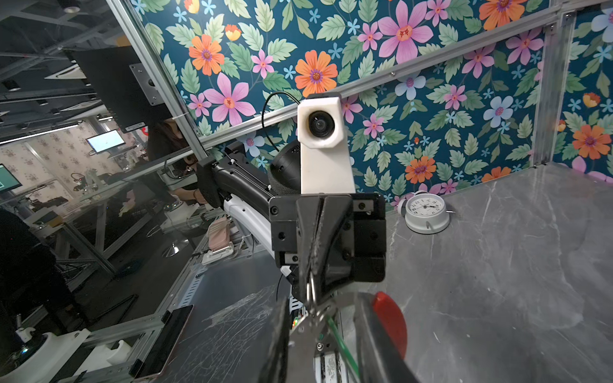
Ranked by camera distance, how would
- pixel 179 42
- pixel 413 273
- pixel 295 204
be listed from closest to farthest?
pixel 295 204, pixel 413 273, pixel 179 42

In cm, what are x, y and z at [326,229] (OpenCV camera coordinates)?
(0.4, 2.7, 13.7)

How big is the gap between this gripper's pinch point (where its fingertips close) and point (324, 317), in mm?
42

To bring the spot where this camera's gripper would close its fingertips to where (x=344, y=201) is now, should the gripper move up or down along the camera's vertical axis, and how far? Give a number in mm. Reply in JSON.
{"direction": "up", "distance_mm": 38}

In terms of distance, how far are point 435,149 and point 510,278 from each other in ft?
1.304

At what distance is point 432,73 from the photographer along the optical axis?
2.009 ft

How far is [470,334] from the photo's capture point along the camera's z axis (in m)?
0.375

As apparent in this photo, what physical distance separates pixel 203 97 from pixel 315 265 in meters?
0.653

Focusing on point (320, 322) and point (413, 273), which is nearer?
point (320, 322)

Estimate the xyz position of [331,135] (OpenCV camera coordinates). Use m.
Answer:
(0.008, -0.038, 0.176)

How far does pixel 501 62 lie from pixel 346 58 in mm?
437

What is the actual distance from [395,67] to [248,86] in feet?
1.322

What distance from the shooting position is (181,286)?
731mm

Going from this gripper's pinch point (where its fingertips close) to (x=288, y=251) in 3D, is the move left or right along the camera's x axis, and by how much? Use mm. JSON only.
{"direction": "left", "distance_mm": 29}

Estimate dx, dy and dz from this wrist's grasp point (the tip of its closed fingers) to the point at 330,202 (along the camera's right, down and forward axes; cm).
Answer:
(0.8, -3.8, 6.8)

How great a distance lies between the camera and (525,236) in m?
0.491

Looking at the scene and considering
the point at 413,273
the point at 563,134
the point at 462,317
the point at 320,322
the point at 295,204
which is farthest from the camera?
the point at 563,134

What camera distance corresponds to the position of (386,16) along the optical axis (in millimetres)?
550

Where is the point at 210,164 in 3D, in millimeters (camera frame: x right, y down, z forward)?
(-202, -35, 393)

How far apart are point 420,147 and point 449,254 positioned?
1.080ft

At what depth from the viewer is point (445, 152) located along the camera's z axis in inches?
28.05

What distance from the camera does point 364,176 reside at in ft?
2.424

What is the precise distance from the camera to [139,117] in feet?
2.166

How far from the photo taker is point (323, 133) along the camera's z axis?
0.582 ft

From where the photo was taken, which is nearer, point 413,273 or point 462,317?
point 462,317

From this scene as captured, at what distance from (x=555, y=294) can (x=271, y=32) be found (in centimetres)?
79.5

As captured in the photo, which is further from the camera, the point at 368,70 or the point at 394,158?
the point at 394,158
